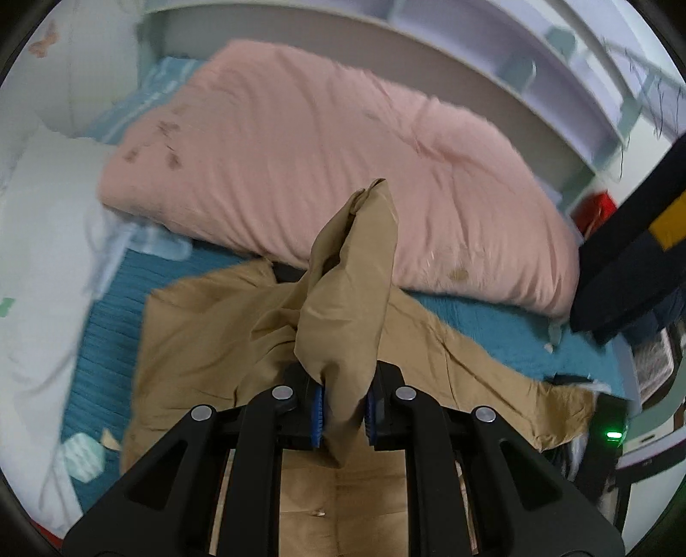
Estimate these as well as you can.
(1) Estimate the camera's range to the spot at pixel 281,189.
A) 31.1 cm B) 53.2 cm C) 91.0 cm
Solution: A) 31.1 cm
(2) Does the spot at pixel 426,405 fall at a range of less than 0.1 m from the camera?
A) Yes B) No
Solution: A) Yes
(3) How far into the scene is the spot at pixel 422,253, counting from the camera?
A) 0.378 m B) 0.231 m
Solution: A) 0.378 m
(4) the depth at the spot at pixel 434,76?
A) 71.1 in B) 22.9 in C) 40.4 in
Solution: B) 22.9 in
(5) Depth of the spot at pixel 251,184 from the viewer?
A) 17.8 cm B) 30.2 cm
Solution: B) 30.2 cm
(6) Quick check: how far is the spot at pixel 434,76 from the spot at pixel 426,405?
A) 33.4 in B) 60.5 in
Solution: A) 33.4 in
